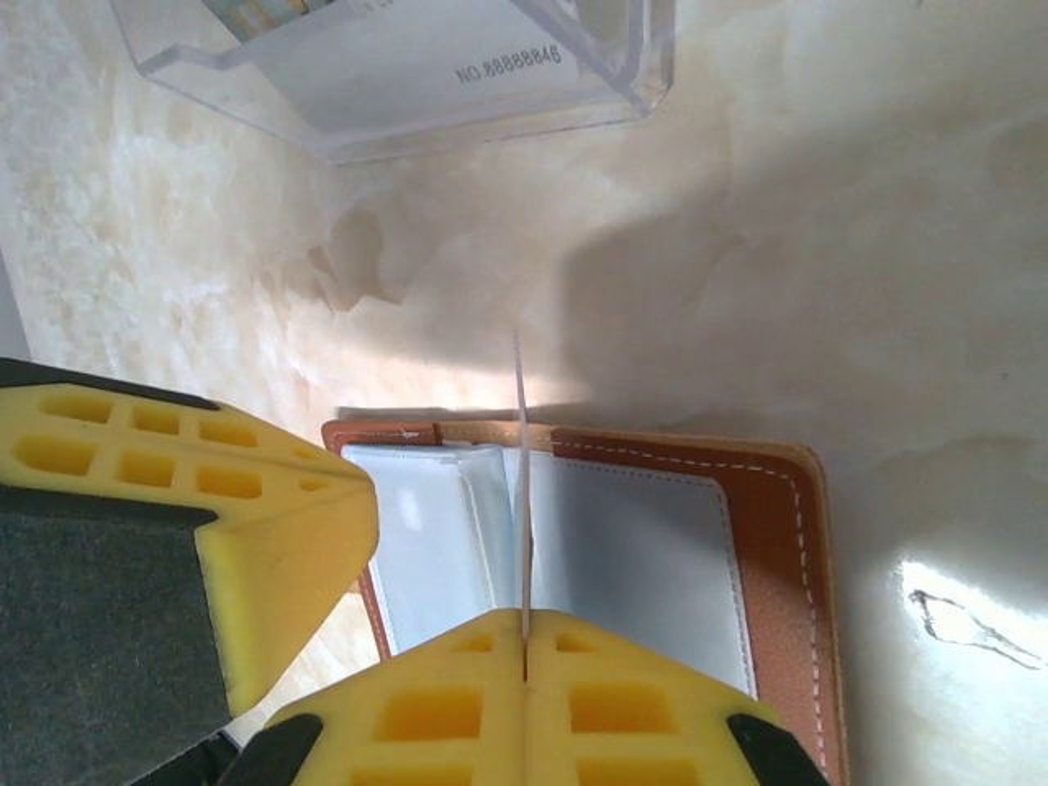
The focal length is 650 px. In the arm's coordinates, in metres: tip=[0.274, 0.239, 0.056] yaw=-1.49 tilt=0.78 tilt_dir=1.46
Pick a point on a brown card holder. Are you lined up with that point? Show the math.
Brown card holder: pixel (773, 483)
Where the gripper would land if lowered straight down: (679, 538)
Gap right in the picture ≈ 0.016 m
Gap up in the picture ≈ 0.017 m
Picture right, in the arm's axes = (cos(yaw), sin(yaw)) = (cos(-1.49), sin(-1.49)) = (0.081, -0.997)
Picture up, in the arm's axes = (-sin(yaw), cos(yaw)) = (0.997, 0.081)
Move = gap right × picture right + gap up × picture up = 0.016 × (0.081, -0.997) + 0.017 × (0.997, 0.081) = (0.018, -0.015) m
Goal = tip + move = (0.274, 0.239) + (0.018, -0.015) = (0.292, 0.224) m
Distance to move = √(0.018² + (-0.015)²) = 0.023 m
Lined up (within 0.02 m)? 0.023 ≥ 0.02, so no
